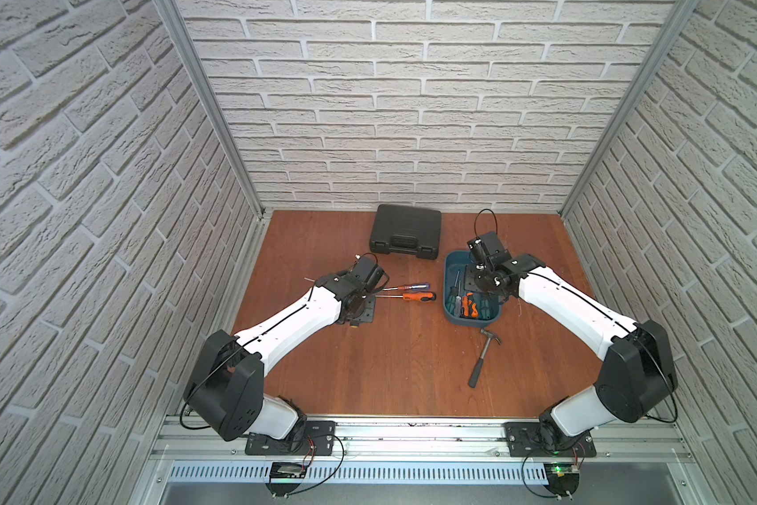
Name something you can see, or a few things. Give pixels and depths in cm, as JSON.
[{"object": "black plastic tool case", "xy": [389, 221], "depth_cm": 116.4}, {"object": "claw hammer black handle", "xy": [474, 379], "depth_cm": 84.4}]
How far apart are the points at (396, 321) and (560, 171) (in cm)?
77.6
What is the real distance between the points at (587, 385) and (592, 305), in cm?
47.6
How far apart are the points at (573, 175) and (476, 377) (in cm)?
78.9
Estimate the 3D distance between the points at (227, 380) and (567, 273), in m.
1.012
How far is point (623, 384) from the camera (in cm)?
43.9
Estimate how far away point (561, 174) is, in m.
1.137
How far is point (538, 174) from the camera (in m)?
1.147
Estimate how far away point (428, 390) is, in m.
0.828
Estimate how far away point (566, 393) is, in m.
0.826
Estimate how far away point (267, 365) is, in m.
0.458
